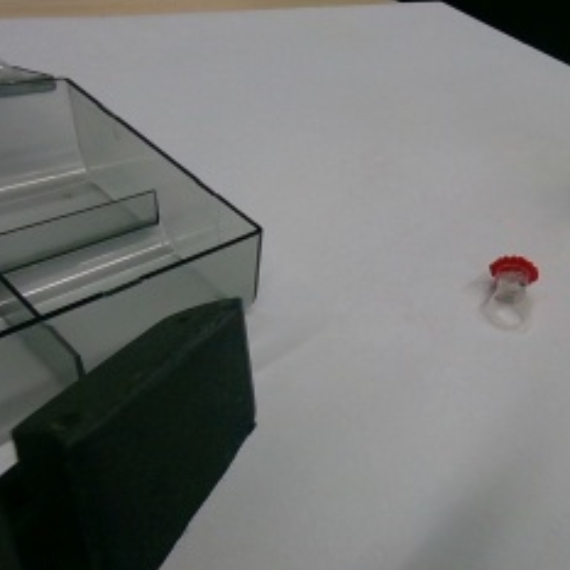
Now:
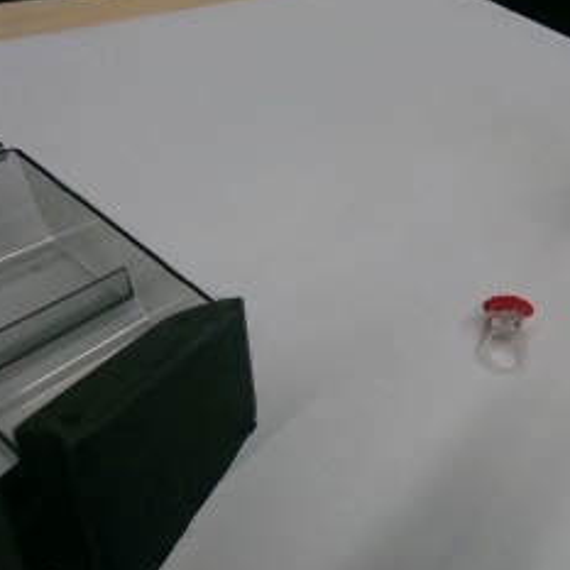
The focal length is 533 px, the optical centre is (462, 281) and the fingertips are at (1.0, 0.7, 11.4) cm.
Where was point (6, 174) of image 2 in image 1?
[51, 106]
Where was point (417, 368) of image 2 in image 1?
[424, 316]
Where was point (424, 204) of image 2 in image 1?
[435, 182]
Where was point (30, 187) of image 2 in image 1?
[73, 119]
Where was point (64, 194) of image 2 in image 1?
[107, 118]
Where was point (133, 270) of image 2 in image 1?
[163, 195]
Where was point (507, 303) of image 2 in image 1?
[514, 265]
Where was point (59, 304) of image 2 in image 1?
[86, 214]
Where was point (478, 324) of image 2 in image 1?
[484, 287]
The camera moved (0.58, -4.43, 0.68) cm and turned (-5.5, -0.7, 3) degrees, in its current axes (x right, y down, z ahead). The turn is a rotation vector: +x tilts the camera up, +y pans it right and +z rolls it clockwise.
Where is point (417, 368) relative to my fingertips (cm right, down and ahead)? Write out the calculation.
Same point in image 1: (424, 316)
Lens distortion: small
Corrected for the turn = (424, 316) rotated by (5.5, 0.7, -3) degrees = (431, 267)
Disparity in y = 267 - 368 = -101 px
Pixels from centre = 267 - 281 = -14 px
Depth = (focal length * move down - pixels from centre * move ahead) / disparity = (533 * (-4.43) - (-14) * 0.68) / (-101) = (-2361.19 - (-9.52)) / (-101) = -2351.67 / (-101) = 23.3 cm
Right of the camera = (x - centre x) * depth / focal length = (417 - 462) * 23.3 / 533 = -2.0 cm
Down from the camera = (y - centre y) * depth / focal length = (368 - 281) * 23.3 / 533 = 3.8 cm
Offset = (right, down, depth) - fingertips = (-2.0, 3.8, 23.3) - (1.0, 0.7, 11.4) = (-3.0, 3.1, 11.9) cm
Between the fingers? no
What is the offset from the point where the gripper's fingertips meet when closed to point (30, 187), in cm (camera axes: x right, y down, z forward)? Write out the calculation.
Same point in image 1: (73, 119)
Lens distortion: small
Corrected for the turn = (73, 119) rotated by (5.5, 0.7, -3) degrees = (61, 84)
Disparity in y = 84 - 187 = -103 px
Pixels from centre = 84 - 281 = -197 px
Depth = (focal length * move down - pixels from centre * move ahead) / disparity = (533 * (-4.43) - (-197) * 0.68) / (-103) = (-2361.19 - (-133.96)) / (-103) = -2227.23 / (-103) = 21.6 cm
Right of the camera ~ -17.7 cm
Down from the camera ~ -3.9 cm
Offset = (right, down, depth) - fingertips = (-17.7, -3.9, 21.6) - (1.0, 0.7, 11.4) = (-18.7, -4.6, 10.2) cm
Between the fingers? no
